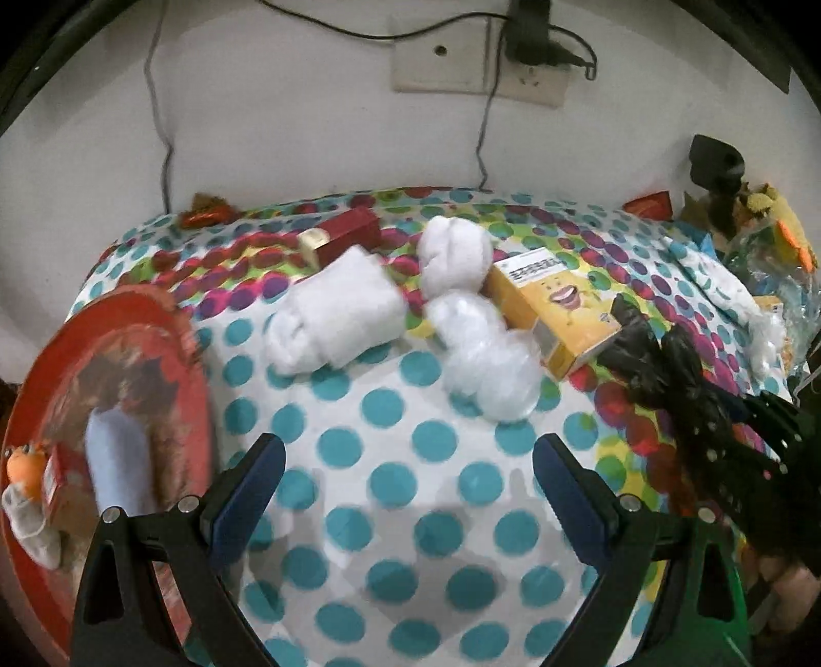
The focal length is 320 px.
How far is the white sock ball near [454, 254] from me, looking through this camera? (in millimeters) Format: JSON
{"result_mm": 193}
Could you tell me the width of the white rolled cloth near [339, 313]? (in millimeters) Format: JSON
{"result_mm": 54}
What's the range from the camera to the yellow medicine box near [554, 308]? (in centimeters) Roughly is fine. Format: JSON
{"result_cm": 18}
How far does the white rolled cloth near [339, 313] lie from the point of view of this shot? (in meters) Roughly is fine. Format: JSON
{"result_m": 0.16}
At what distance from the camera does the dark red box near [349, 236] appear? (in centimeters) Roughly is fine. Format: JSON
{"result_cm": 23}
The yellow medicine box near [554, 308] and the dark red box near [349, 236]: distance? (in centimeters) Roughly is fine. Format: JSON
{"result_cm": 16}
